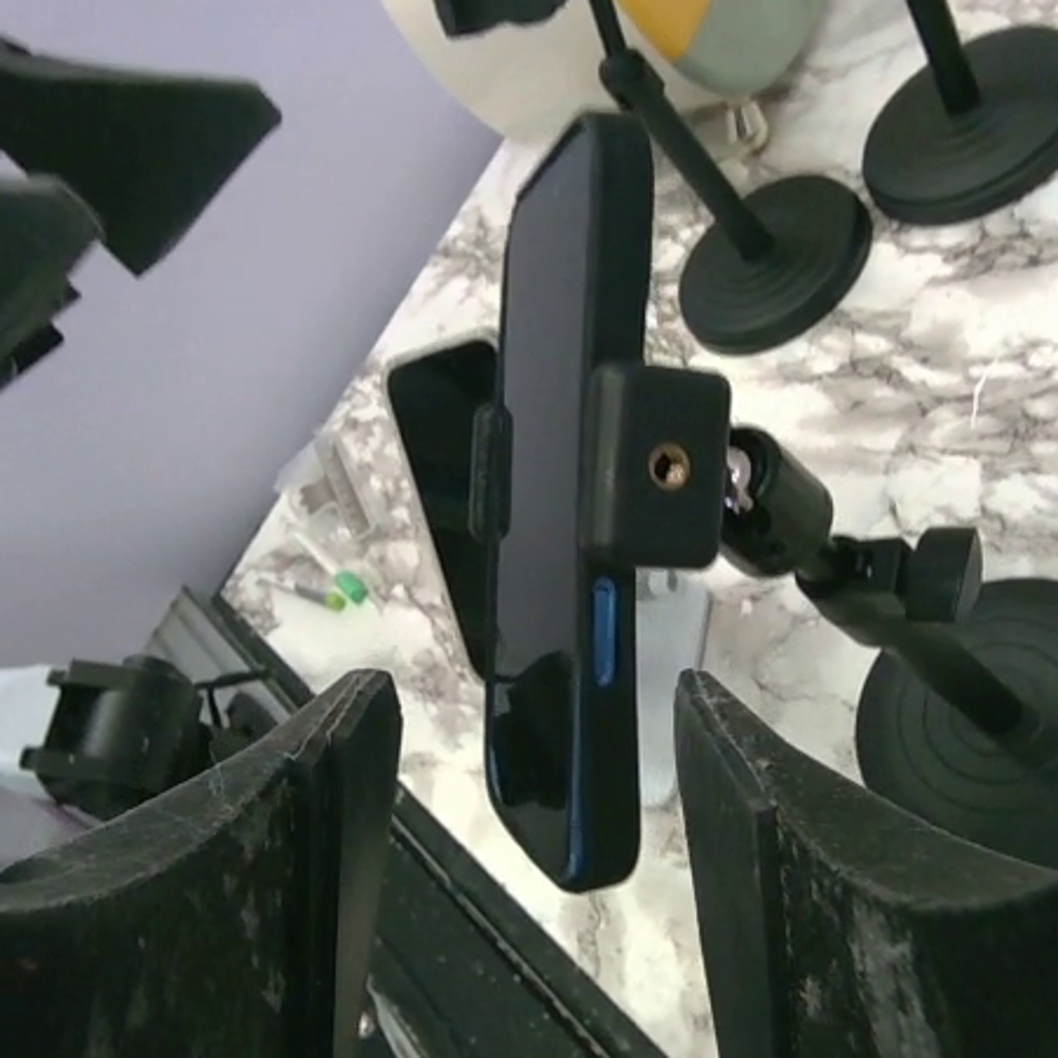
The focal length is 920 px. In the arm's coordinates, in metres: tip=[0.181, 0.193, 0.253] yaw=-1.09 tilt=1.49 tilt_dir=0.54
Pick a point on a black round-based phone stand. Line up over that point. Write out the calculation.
Black round-based phone stand: pixel (744, 306)
Where the gripper would land: (993, 946)
Error right in the image ≈ -0.036 m
Error up in the image ≈ 0.325 m
Image right, in the arm's axes = (cos(yaw), sin(yaw)) = (cos(-1.09), sin(-1.09)) = (0.462, -0.887)
Image up, in the arm's axes = (-sin(yaw), cos(yaw)) = (0.887, 0.462)
Move = error right × image right + error up × image up = -0.036 × (0.462, -0.887) + 0.325 × (0.887, 0.462) = (0.272, 0.182) m
New position = tip + move = (0.181, 0.193) + (0.272, 0.182) = (0.453, 0.375) m
Length of the move = √(0.272² + 0.182²) = 0.327 m
Lined up before the move (within 0.02 m)? 0.327 ≥ 0.02, so no
